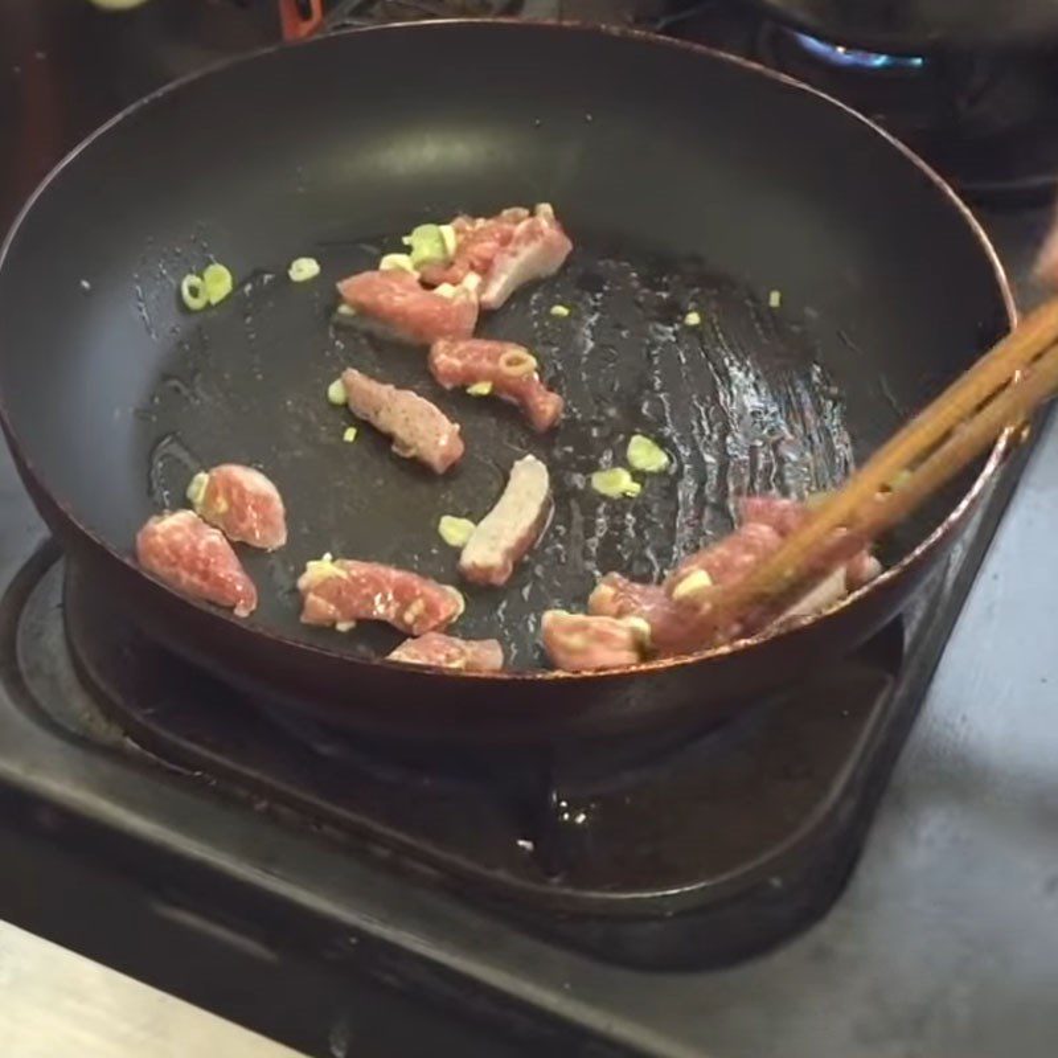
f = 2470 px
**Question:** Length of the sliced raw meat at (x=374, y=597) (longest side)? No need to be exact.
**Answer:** 0.05 m

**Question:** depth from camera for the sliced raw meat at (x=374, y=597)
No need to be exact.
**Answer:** 0.70 m

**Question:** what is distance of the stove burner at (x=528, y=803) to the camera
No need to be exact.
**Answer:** 0.67 m

